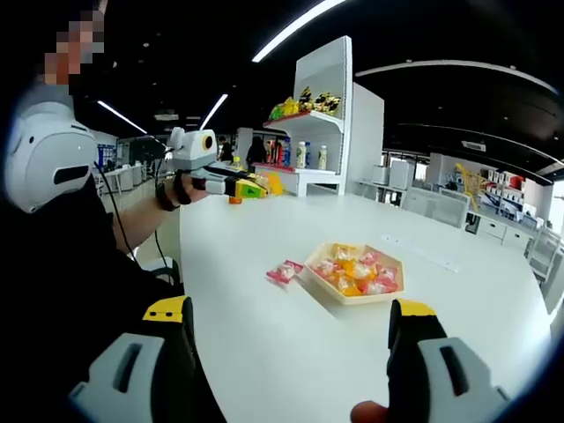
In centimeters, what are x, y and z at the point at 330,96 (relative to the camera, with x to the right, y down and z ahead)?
(28.1, -79.4, 107.4)

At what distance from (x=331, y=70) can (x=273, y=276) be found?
150.6 cm

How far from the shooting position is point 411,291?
29.5 cm

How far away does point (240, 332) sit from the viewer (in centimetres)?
20.7

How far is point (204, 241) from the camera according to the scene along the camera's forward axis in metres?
0.459

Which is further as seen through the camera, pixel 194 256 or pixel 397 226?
pixel 397 226

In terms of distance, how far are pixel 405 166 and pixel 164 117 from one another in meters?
6.501

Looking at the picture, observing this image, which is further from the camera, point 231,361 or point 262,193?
point 262,193

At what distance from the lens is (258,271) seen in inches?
14.08

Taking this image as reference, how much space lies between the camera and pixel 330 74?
1135 mm

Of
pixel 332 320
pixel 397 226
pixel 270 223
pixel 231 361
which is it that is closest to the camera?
pixel 231 361

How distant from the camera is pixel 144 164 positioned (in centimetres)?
487.7

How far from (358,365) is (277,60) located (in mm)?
3663

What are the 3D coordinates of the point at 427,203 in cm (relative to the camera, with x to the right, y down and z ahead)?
(85.9, -5.7, 92.5)

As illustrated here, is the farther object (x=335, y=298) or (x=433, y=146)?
(x=433, y=146)

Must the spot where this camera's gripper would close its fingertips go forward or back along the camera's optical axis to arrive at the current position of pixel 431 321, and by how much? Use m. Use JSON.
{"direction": "back", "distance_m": 0.066}

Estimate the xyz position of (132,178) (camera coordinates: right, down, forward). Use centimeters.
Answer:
(-509.0, -109.5, 433.3)

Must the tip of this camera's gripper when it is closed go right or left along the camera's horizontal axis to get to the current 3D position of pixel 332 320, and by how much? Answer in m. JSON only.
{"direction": "right", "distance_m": 0.053}

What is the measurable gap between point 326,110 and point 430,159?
652.0cm

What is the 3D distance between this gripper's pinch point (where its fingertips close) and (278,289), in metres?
0.201

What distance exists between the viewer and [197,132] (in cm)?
26.2

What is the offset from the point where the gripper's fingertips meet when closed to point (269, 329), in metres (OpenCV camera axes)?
(-0.040, 0.107, 0.093)

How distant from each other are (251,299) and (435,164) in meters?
7.485

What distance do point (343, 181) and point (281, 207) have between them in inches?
24.63

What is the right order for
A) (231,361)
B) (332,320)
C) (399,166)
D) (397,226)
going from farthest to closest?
(399,166) → (397,226) → (332,320) → (231,361)

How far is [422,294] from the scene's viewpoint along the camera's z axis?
0.279 m

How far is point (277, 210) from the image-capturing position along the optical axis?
79.7 centimetres
